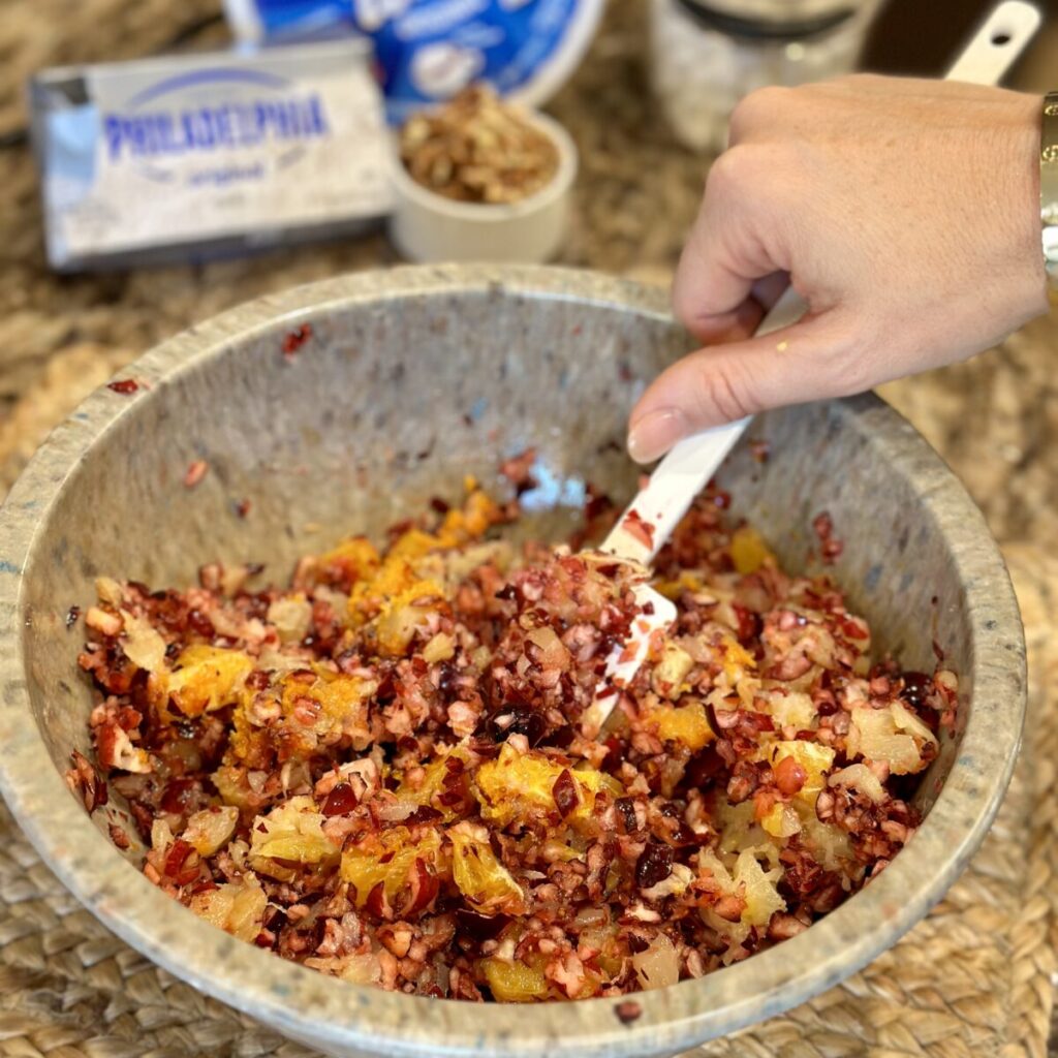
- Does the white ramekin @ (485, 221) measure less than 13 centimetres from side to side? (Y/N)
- Y
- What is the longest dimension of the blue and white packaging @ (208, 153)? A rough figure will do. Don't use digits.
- thirteen centimetres
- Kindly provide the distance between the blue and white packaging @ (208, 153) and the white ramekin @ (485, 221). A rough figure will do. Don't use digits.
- ten centimetres
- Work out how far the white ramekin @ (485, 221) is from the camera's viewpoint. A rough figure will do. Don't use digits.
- sixty-nine centimetres
